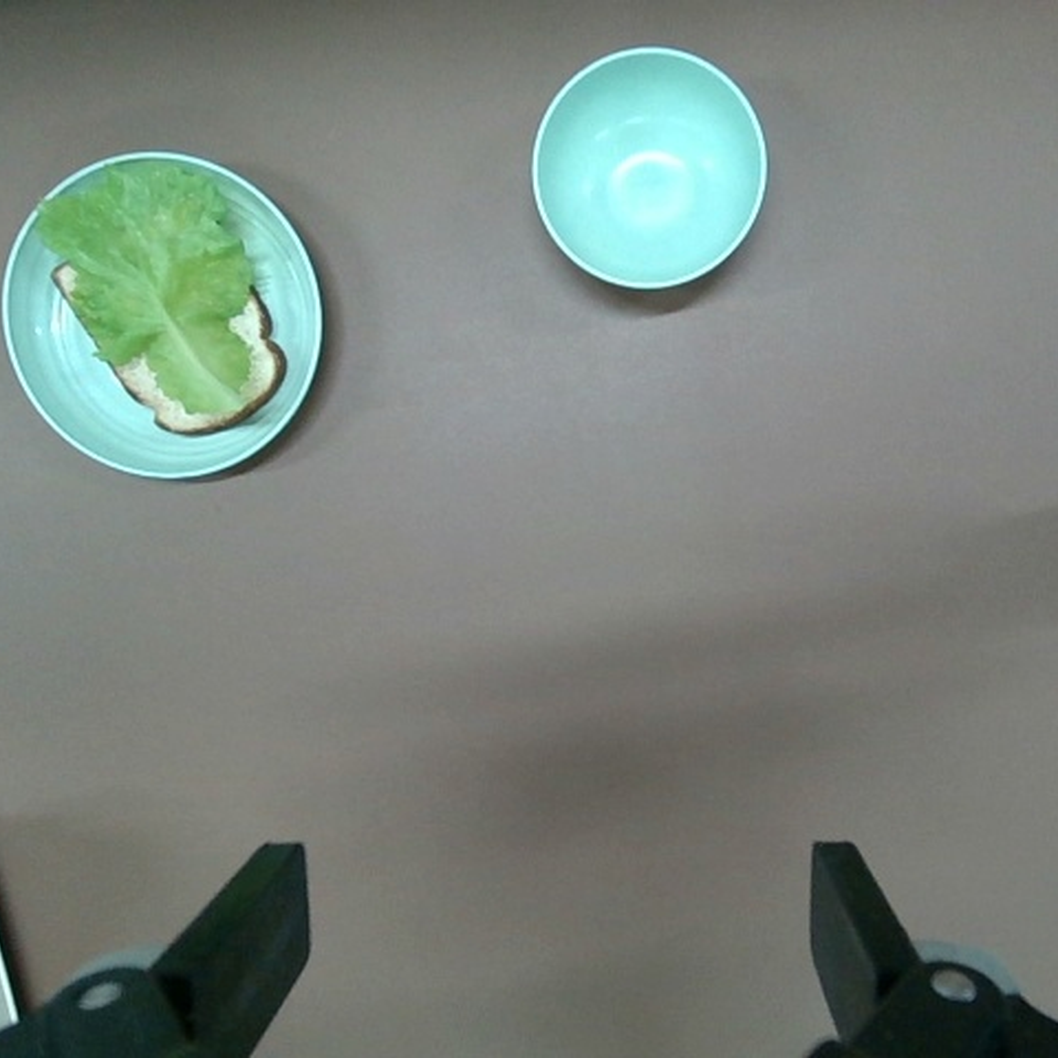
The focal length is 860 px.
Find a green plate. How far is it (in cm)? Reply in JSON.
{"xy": [27, 331], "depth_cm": 54.5}
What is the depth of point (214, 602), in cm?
57.5
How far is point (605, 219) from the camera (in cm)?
53.9
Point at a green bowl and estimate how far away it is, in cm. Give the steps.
Position in the image: (646, 166)
Opposite edges: (650, 47), (650, 289)
Apparent size = 289 − 47 = 242 px
Actual size ≈ 13.8 cm
Depth = focal length × actual size / apparent size = 860 × 13.8 / 242 = 49.0 cm
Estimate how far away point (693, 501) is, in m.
0.56
